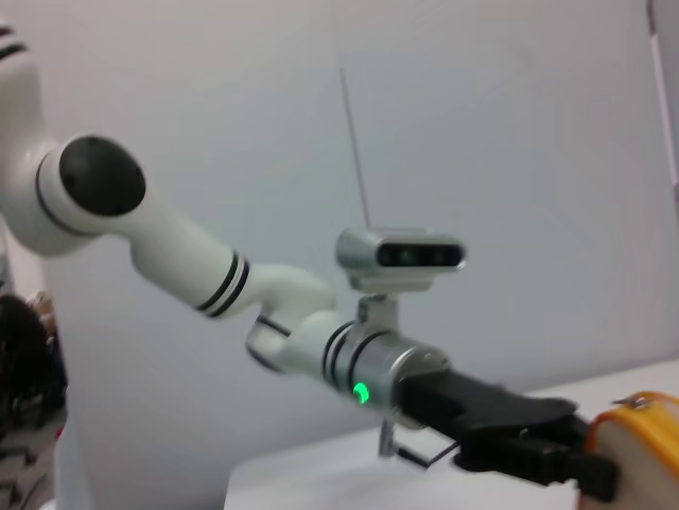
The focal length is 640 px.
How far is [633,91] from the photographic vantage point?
885 mm

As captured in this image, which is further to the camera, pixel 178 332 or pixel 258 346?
pixel 178 332

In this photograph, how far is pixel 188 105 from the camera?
0.840m

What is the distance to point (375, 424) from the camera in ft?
2.821

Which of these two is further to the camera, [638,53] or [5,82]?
[638,53]

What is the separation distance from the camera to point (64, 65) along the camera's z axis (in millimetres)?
821

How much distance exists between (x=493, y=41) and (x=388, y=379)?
1.891 ft

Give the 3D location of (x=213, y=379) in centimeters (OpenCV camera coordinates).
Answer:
(-17.3, 16.0, 83.5)

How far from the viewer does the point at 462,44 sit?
2.835 ft

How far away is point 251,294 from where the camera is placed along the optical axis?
575mm

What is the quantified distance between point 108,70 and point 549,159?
593 millimetres

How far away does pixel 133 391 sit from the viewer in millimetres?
827

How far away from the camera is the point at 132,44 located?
0.828 metres

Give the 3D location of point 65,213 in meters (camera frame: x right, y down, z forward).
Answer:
(-0.208, -0.032, 0.479)

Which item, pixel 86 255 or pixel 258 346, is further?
pixel 86 255

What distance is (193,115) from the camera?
0.842 metres

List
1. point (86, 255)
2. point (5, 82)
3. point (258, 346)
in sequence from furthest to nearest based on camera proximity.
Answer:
point (86, 255), point (258, 346), point (5, 82)

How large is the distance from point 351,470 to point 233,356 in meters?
0.227

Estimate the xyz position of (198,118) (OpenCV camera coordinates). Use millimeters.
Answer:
(-193, -180, 843)

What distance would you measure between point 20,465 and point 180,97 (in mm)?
3348

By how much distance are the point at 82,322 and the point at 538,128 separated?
0.652m

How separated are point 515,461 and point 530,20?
0.672 metres

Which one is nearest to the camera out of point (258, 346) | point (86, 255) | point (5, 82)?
point (5, 82)
